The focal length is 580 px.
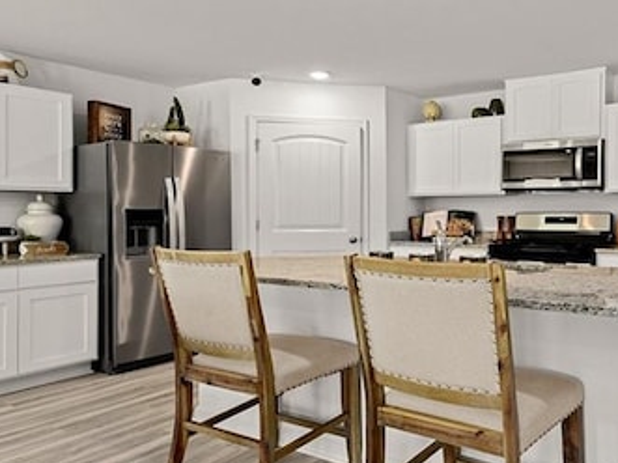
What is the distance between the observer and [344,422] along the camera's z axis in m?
2.38

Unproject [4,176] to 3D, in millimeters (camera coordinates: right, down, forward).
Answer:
(-1919, -363, 4126)

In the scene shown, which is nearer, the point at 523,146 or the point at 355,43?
the point at 355,43

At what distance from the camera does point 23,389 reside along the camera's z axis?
403cm

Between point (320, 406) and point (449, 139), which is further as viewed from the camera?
point (449, 139)

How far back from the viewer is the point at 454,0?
2.89 metres

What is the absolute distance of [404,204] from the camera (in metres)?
5.35

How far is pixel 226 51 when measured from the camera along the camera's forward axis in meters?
4.04

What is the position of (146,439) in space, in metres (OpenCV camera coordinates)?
(-0.76, 1.00, 3.02)

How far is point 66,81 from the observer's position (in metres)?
4.65

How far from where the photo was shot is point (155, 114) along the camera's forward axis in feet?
17.2

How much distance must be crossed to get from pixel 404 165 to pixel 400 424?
155 inches

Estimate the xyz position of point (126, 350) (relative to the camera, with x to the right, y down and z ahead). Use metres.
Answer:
(-1.21, 0.80, 4.28)

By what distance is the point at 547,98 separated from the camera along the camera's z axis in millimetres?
4334

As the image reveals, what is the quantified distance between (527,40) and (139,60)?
8.93 ft

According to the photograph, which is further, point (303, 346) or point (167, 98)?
point (167, 98)

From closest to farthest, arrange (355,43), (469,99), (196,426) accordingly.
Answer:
(196,426) → (355,43) → (469,99)

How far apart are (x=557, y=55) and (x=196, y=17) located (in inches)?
93.0

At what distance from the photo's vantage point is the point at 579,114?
4.17 m

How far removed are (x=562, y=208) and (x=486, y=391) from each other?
3.75 m

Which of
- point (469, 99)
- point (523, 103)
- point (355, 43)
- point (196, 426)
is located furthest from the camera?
point (469, 99)

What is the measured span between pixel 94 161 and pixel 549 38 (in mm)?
3168

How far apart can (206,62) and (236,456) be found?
280 centimetres
